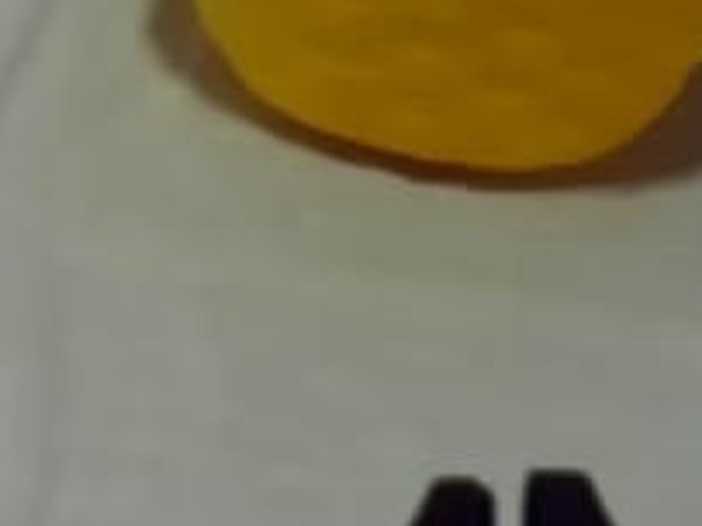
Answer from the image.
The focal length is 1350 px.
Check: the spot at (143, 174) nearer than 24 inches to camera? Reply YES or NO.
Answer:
YES
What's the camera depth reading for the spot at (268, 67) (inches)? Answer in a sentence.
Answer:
The range from the camera to the spot at (268, 67) is 14.2 inches.
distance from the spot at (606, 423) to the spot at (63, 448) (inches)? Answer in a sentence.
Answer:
A string stretched from the spot at (606, 423) to the spot at (63, 448) would measure 5.1 inches.
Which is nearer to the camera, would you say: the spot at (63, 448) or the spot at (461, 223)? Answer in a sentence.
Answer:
Weighing the spot at (63, 448) against the spot at (461, 223) for camera distance, the nearer is the spot at (63, 448).
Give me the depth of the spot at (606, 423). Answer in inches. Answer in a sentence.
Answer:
The distance between the lens and the spot at (606, 423) is 12.6 inches.
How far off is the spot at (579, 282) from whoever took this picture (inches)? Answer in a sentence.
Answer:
The distance between the lens and the spot at (579, 282) is 13.8 inches.
